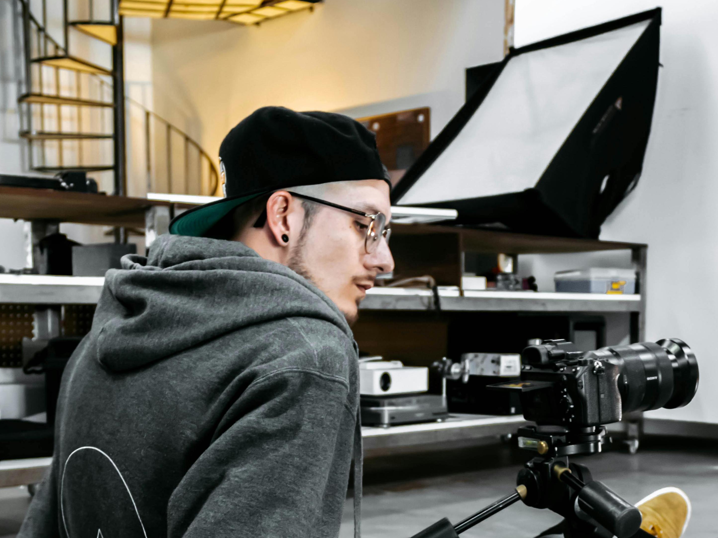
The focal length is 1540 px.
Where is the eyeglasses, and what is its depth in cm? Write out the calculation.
Position in the image: (375, 221)
Edges: (292, 191), (389, 237)
Size in pixels = sqrt((389 - 292)**2 + (237 - 191)**2) = 107 px
True size ~ 13.5 cm
Depth = focal length * true size / size in pixels = 1540 * 13.5 / 107 = 194.3 cm
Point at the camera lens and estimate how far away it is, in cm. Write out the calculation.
Position in the image: (654, 374)
Edges: (595, 354), (697, 379)
Size in pixels = sqrt((697 - 595)**2 + (379 - 354)**2) = 105 px
True size ~ 14.4 cm
Depth = focal length * true size / size in pixels = 1540 * 14.4 / 105 = 211.2 cm
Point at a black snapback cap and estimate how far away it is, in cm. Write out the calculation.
Position in the image: (284, 159)
Edges: (169, 228), (369, 130)
Size in pixels = sqrt((369 - 169)**2 + (228 - 130)**2) = 223 px
True size ~ 27.0 cm
Depth = focal length * true size / size in pixels = 1540 * 27.0 / 223 = 186.5 cm
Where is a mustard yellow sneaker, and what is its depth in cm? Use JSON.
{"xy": [660, 522], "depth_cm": 275.9}
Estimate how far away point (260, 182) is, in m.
1.877
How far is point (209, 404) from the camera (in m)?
1.706
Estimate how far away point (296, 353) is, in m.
1.668
